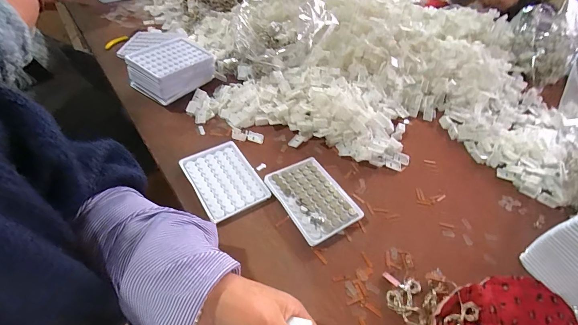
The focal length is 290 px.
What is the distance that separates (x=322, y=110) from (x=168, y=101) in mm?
292

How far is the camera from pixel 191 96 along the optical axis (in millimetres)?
572

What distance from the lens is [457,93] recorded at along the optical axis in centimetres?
64.8

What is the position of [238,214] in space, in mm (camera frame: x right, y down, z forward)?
(-71, 74, 415)

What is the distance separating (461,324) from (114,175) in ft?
1.421

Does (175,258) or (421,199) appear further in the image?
(421,199)

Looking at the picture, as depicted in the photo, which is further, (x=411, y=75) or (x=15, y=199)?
(x=411, y=75)

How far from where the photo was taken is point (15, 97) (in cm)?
27.6

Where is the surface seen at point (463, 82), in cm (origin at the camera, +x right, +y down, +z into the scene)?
(40.0, -18.3, 67.1)

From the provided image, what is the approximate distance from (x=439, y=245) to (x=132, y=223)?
402mm

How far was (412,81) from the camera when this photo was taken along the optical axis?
0.652m

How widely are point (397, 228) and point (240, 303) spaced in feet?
0.924

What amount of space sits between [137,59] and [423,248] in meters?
0.574

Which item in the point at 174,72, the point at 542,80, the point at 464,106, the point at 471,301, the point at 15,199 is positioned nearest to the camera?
the point at 15,199

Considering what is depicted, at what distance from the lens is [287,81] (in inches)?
23.46

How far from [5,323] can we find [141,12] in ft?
2.886

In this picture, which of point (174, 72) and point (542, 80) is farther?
point (542, 80)

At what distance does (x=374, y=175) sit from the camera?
50.5cm

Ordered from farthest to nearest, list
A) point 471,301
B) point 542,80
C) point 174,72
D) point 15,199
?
point 542,80 > point 174,72 > point 471,301 > point 15,199

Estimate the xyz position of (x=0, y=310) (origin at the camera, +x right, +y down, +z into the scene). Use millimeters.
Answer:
(-187, 96, 190)

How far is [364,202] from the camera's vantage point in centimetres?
45.9

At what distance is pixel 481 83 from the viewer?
2.237 ft

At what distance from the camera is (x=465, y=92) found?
64.4 centimetres
